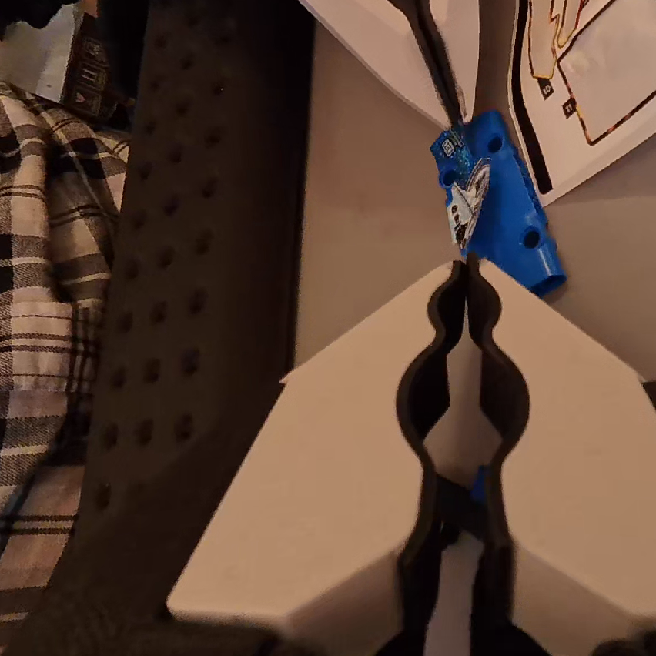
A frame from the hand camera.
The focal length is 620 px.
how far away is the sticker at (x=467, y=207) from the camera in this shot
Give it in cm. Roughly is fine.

16 cm

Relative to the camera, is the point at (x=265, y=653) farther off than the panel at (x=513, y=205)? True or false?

false

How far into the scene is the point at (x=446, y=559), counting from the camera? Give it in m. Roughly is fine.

0.16 m

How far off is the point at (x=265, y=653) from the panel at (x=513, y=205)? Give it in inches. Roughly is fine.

5 in

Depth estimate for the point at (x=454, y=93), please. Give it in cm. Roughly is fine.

16 cm

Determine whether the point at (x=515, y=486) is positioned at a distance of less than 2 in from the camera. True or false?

false

